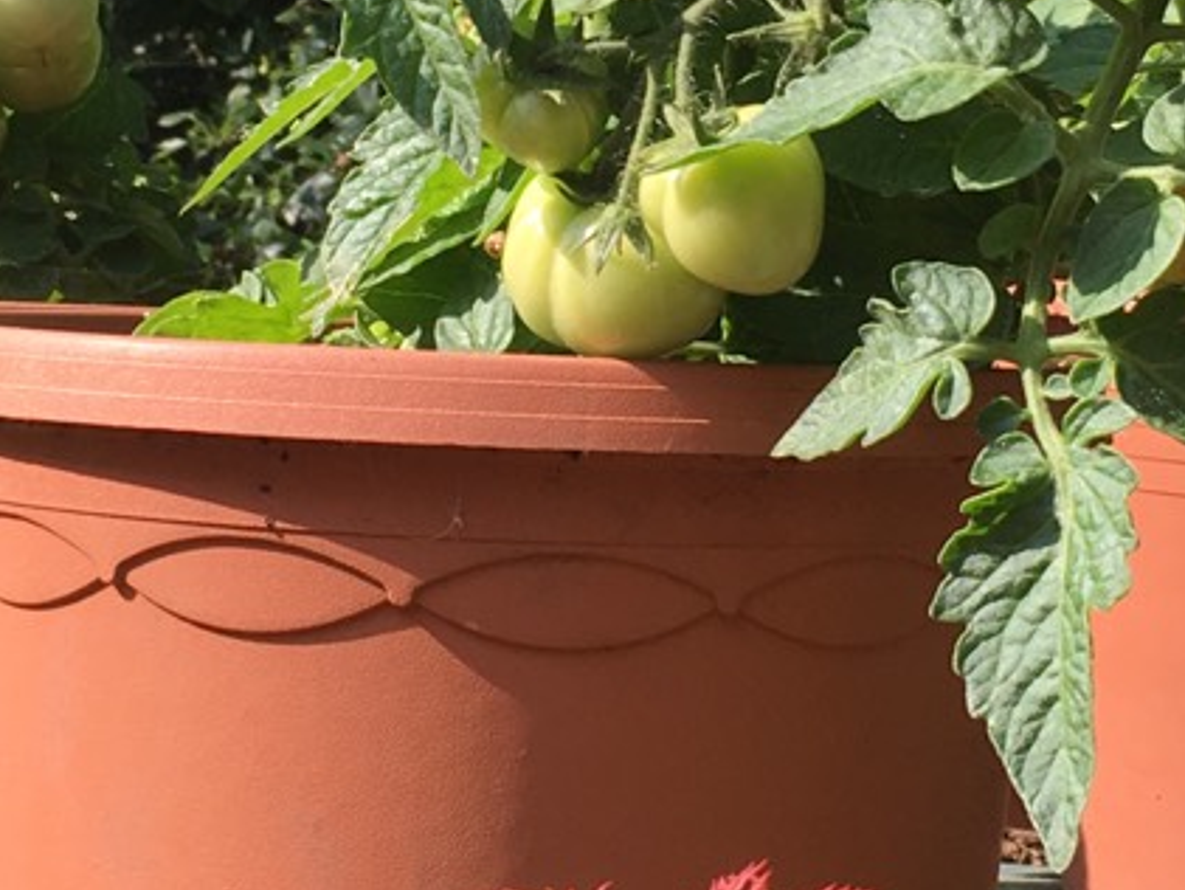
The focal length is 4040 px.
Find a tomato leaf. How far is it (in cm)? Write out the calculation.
Position in the image: (1042, 606)
Edges: (1054, 866), (1071, 409)
Size in the image = sqrt((1071 - 1054)^2 + (866 - 409)^2) = 457 px
True size: about 10.2 cm
Depth = focal length * true size / size in the image = 4040 * 10.2 / 457 = 90.2 cm
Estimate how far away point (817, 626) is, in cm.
100.6
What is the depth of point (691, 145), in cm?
96.9
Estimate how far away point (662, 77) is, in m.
1.01
